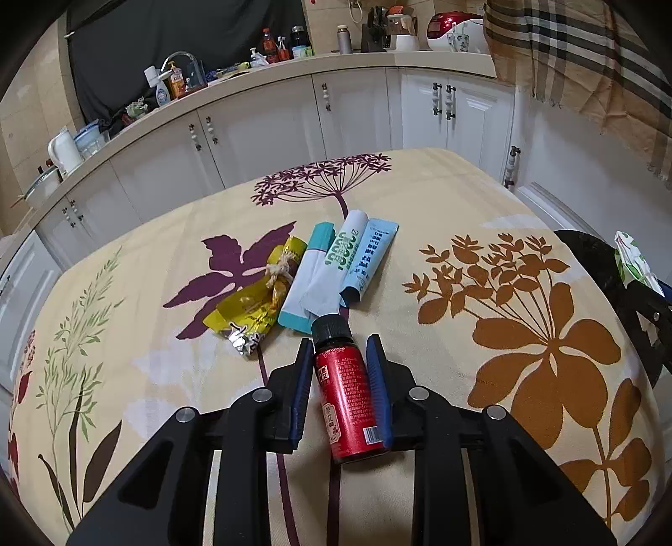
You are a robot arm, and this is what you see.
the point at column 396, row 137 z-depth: 979 mm.
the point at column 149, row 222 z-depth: 299 mm.
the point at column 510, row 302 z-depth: 137 mm.
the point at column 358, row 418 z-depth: 90 mm.
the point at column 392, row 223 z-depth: 198 mm.
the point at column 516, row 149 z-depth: 441 mm.
